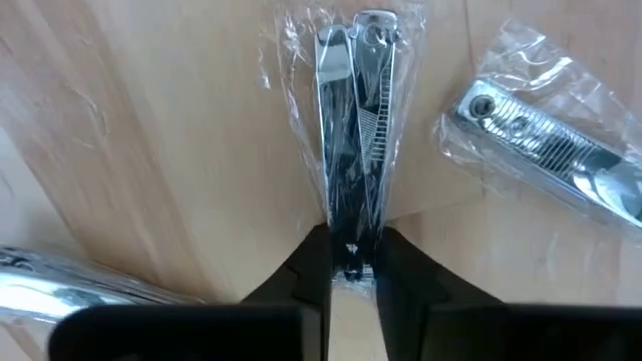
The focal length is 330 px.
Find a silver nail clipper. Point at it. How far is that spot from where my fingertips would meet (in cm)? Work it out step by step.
Where the fingertips would meet: at (354, 237), depth ~ 10.9 cm
Silver nail clipper: at (585, 166), depth ~ 8.4 cm
Forward = object depth - fingertip depth = 8.4 - 10.9 = -2.5 cm
Right of the fingertips ~ 5.8 cm
Down from the fingertips ~ -2.2 cm
Straight-line distance = sqrt(forward**2 + right**2 + down**2) = sqrt((-2.5)**2 + 5.8**2 + (-2.2)**2) = 6.7 cm
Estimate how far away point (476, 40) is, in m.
0.079
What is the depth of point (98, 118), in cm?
8.2
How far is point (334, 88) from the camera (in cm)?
8.3
